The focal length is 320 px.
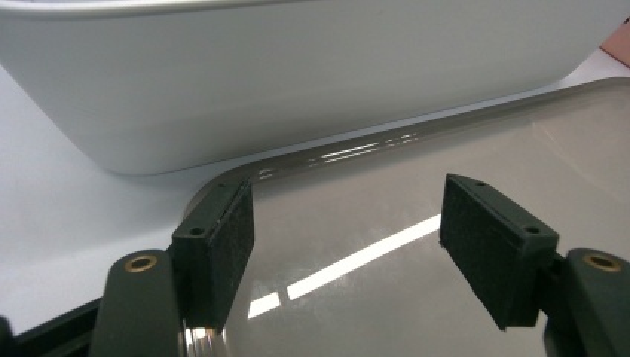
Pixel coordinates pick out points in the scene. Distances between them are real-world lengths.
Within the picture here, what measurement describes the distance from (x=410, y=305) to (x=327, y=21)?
10.4 cm

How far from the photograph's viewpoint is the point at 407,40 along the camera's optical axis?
0.400 ft

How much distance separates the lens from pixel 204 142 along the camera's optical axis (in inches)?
5.09

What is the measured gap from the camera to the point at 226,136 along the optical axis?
5.17 inches

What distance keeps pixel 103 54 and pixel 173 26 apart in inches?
0.80

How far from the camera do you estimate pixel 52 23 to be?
0.251 ft

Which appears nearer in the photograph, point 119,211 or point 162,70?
point 162,70

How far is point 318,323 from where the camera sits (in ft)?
0.370

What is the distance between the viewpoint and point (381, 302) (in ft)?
0.391

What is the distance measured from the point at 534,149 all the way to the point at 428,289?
11.0 cm

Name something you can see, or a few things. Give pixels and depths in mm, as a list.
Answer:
- tray (416, 223): 141 mm

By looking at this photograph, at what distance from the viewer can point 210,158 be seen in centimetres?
14.0

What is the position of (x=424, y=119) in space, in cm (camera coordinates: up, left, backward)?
(3.2, -6.0, -17.5)

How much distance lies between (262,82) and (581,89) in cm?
21.7

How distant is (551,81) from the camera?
205 mm

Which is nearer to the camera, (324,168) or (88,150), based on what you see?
(88,150)

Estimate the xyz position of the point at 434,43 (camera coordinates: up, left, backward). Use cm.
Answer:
(5.4, -4.9, -12.9)
